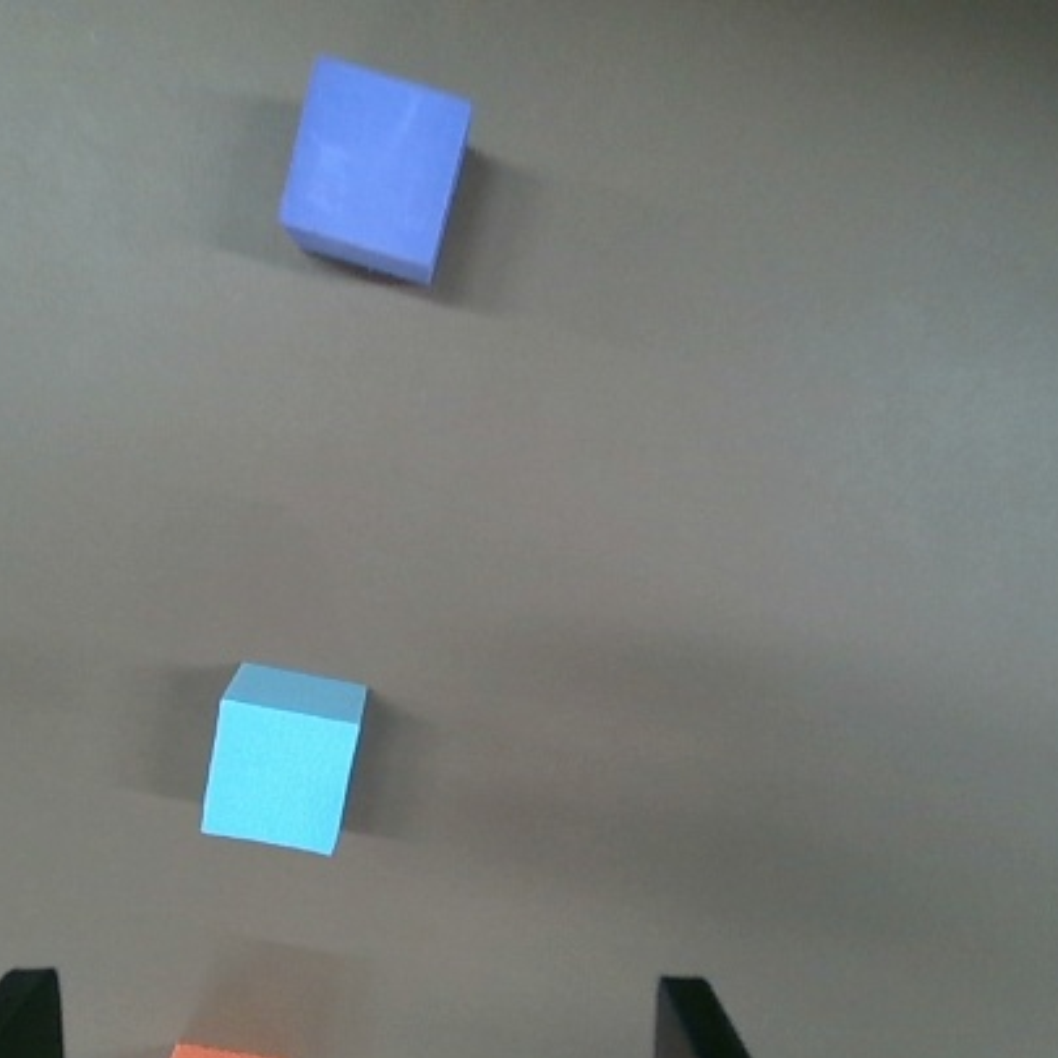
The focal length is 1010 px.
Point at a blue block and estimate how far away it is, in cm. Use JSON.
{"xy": [380, 144], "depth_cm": 37.3}
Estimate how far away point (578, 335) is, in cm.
44.7
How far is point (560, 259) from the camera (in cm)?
44.0
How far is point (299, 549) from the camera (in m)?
0.465
